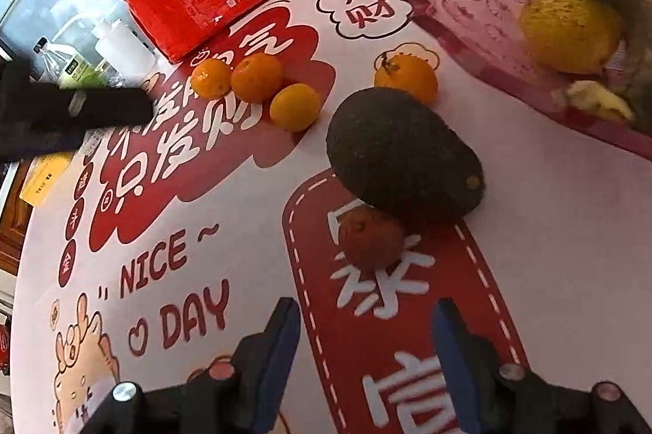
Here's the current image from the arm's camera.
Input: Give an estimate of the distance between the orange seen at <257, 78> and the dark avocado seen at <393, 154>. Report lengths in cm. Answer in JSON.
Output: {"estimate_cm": 16.4}
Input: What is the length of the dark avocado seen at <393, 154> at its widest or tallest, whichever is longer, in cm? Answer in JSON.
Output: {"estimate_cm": 7.9}
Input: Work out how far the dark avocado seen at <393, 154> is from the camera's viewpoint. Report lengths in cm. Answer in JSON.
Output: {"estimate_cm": 14.3}
